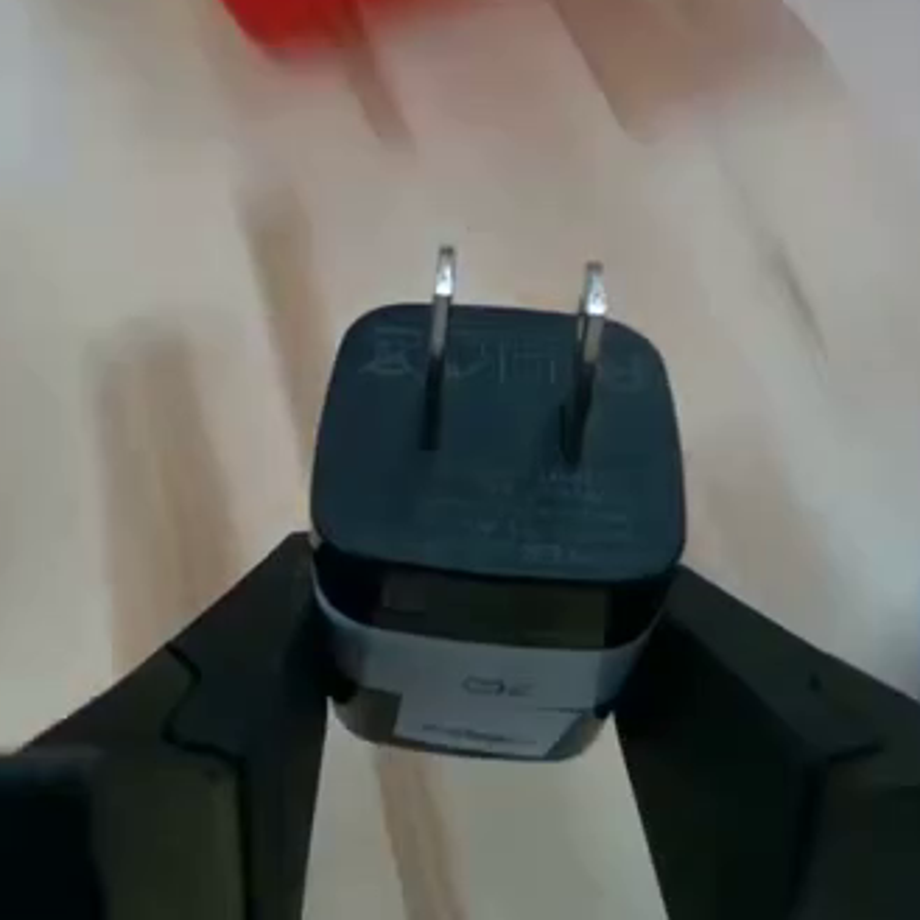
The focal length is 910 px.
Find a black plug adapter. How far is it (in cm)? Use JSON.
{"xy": [496, 462], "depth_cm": 7.7}
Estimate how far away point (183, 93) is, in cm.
24.1
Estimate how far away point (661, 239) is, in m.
0.182
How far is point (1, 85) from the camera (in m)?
0.264
